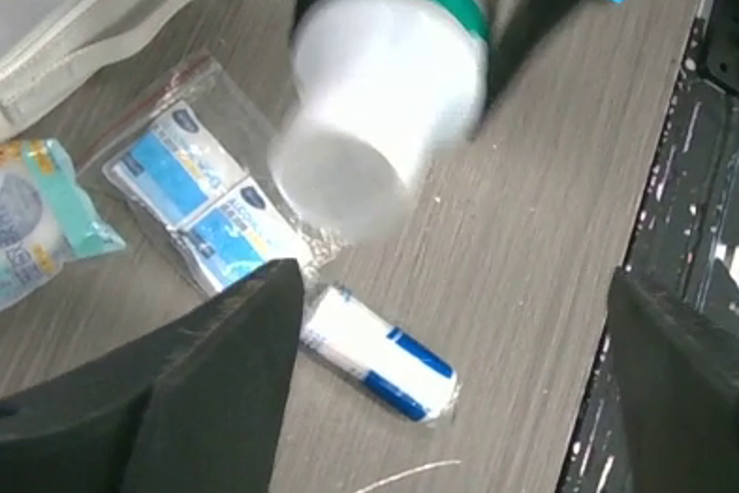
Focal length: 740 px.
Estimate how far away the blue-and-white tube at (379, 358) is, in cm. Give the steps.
Actual span ≈ 3.1 cm
Edges: (363, 382), (400, 330)
Apparent span = √((400 - 363)² + (382 - 330)²) = 64 px
Distance from the camera = focal length × actual span / apparent span = 740 × 3.1 / 64 = 35.8 cm
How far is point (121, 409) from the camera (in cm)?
7.4
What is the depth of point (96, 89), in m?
0.353
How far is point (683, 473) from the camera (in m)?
0.099
